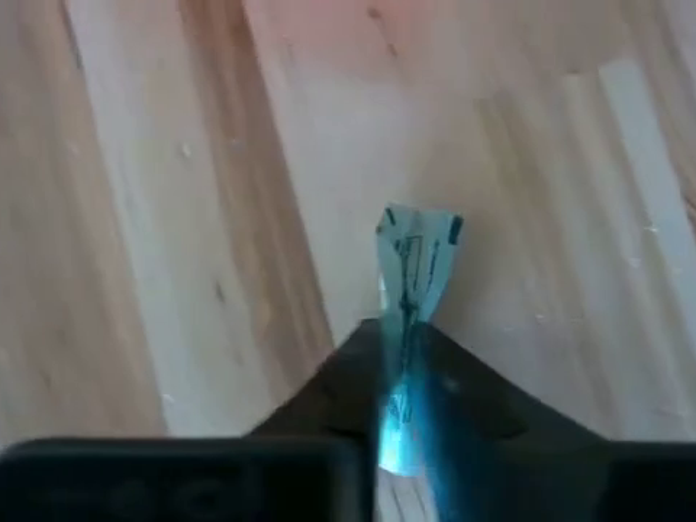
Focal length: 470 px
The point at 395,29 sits 0.117 meters from the camera.
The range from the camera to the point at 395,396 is 0.100 meters.
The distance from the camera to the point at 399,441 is 0.101 meters.
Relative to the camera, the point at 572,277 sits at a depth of 0.110 meters.
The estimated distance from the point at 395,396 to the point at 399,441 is 0.010 meters.
